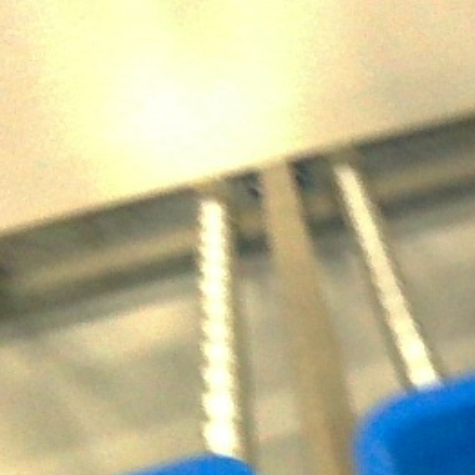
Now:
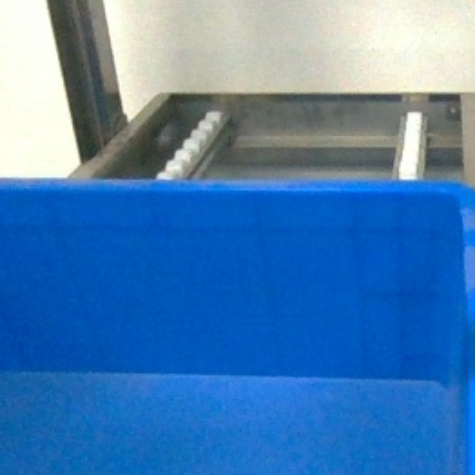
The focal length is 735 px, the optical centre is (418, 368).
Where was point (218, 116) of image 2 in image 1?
out of view
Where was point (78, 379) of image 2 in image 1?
out of view
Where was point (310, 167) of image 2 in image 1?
[109, 293]
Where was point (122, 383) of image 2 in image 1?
out of view
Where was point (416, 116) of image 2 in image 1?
[213, 206]
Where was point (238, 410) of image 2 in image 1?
out of view
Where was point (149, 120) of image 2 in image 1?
out of view
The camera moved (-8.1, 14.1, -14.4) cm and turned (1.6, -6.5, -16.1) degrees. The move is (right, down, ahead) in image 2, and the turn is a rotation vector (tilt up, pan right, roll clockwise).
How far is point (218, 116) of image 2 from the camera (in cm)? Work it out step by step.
Same point in image 1: out of view, so can't triangulate
Estimated depth ≈ 103.3 cm
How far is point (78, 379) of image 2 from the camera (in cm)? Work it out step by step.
Same point in image 1: out of view, so can't triangulate
Estimated depth ≈ 54.8 cm
